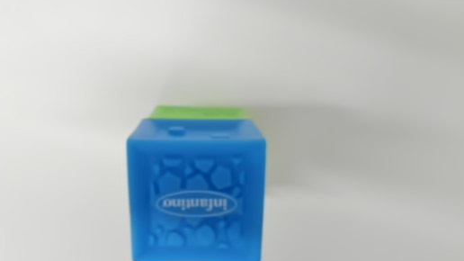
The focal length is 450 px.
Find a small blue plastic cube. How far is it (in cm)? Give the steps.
Position in the image: (195, 170)
Edge pixels: (129, 191), (263, 191)
Apparent size = 263 - 129 = 134 px
Physical size: about 5.2 cm
Depth = focal length * physical size / apparent size = 450 * 5.2 / 134 = 17.5 cm
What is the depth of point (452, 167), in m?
0.283
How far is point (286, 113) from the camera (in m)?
0.274
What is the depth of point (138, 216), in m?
0.181
